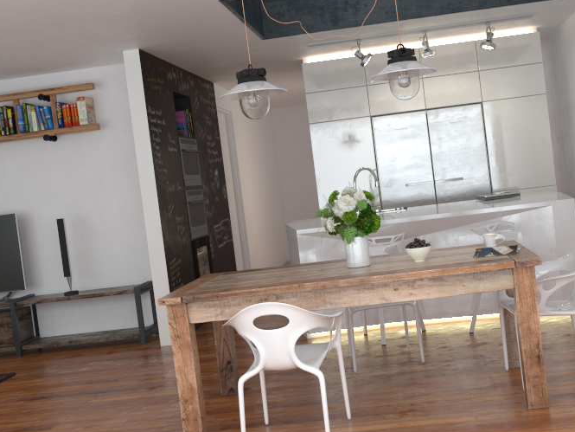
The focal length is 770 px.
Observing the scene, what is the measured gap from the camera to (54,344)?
6.98 metres

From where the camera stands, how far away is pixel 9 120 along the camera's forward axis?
7.09 meters

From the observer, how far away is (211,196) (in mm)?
8255

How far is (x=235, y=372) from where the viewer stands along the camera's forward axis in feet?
15.5

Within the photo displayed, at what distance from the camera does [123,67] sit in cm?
710

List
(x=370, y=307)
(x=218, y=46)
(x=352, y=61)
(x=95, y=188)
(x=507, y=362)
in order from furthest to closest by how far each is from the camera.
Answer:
(x=352, y=61) > (x=95, y=188) > (x=218, y=46) > (x=370, y=307) > (x=507, y=362)

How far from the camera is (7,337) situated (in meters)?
7.10

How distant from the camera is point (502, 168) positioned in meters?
7.55

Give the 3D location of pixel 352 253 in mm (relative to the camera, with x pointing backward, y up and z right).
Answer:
(-4148, -202, 352)

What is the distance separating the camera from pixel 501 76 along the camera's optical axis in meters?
7.51

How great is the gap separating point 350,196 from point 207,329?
3340 mm

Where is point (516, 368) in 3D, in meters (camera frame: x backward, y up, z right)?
(-4.42, -0.89, 1.34)

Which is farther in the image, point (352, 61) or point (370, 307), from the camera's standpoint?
point (352, 61)

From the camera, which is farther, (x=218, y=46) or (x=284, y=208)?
(x=284, y=208)

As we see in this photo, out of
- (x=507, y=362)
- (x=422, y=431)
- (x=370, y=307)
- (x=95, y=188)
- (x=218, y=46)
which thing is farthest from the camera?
(x=95, y=188)

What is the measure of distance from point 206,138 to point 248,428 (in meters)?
4.78

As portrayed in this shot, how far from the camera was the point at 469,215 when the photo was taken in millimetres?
5762

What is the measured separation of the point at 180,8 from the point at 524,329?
316 centimetres

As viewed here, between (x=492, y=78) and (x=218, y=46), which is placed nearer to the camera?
(x=218, y=46)

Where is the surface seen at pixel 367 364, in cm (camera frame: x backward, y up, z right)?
(-499, -97, 53)

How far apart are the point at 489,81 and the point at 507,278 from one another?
4.30 metres

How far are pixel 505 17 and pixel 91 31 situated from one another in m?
3.60

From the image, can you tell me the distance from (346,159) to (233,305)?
4.13 metres
